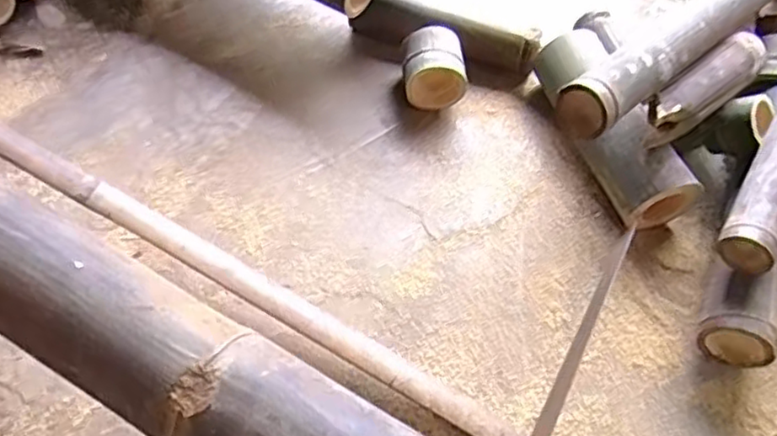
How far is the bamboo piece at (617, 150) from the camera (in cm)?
76.7
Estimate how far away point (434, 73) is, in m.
0.773
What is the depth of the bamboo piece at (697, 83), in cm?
71.2
